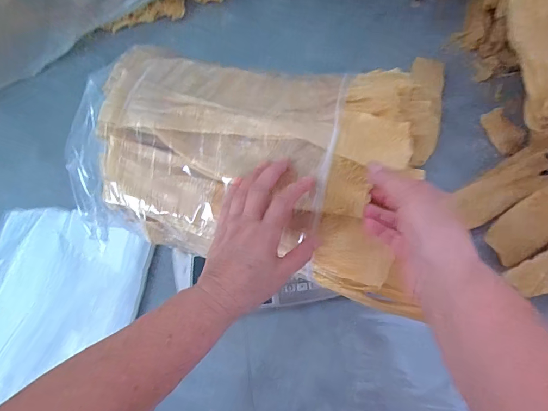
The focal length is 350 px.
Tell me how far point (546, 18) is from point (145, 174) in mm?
702

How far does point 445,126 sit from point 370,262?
1.793 ft

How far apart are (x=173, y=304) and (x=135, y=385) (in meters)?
0.068

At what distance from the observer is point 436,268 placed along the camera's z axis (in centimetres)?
24.1

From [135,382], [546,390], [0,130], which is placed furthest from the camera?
[0,130]

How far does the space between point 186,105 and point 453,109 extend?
63.9 centimetres

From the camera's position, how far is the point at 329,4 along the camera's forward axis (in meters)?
0.963

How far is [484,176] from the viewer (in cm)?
67.4

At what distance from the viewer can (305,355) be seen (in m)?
0.593

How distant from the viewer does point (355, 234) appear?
37.8cm

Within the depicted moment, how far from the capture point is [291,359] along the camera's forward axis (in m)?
0.594

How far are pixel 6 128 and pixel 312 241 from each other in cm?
102.4

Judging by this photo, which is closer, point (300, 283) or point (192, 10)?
point (300, 283)

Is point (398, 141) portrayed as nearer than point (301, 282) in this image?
Yes

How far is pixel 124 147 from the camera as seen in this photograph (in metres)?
0.422

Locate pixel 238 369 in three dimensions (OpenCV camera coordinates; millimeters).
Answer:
(-57, 273, 593)

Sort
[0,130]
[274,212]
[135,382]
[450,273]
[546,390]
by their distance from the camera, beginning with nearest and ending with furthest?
[546,390], [450,273], [135,382], [274,212], [0,130]

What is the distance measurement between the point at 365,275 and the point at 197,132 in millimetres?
247

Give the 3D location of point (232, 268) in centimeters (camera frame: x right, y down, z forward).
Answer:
(-3.9, 6.1, 34.0)

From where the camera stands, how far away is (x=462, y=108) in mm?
782

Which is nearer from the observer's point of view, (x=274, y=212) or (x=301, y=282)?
(x=274, y=212)

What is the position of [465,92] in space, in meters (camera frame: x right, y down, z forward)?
(0.448, -0.264, 0.796)

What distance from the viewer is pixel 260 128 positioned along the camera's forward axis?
0.396 meters
